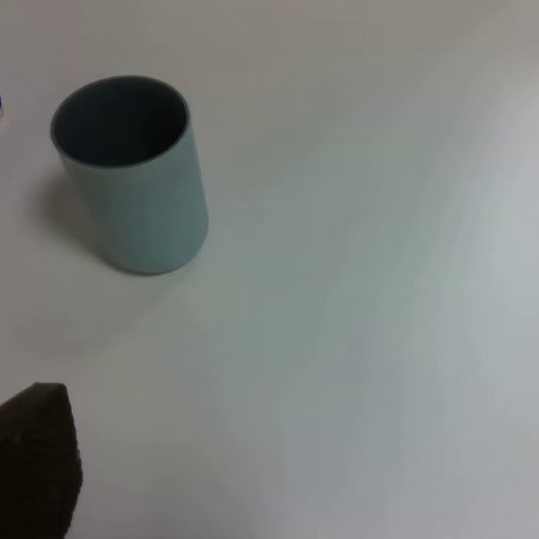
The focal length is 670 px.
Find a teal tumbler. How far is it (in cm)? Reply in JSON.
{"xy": [130, 174], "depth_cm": 31.1}
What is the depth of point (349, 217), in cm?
43.1
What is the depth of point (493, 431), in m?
0.341
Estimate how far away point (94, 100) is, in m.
0.346
